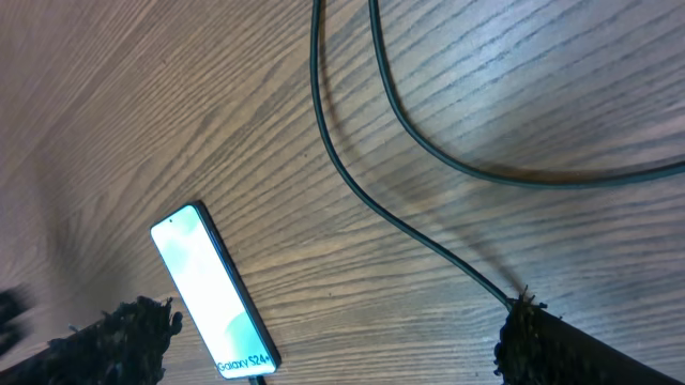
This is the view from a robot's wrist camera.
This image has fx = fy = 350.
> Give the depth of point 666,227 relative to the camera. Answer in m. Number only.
0.161
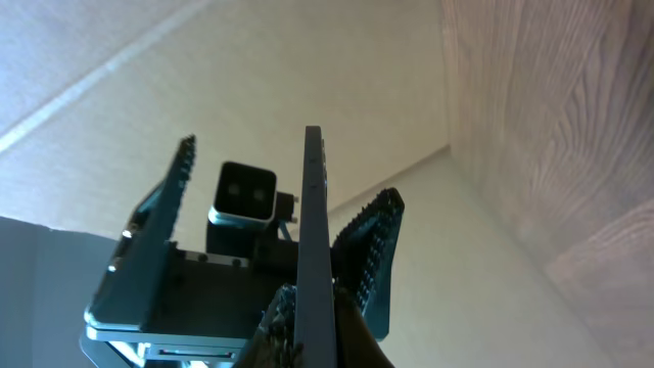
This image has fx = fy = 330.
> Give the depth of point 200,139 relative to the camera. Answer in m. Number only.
0.559
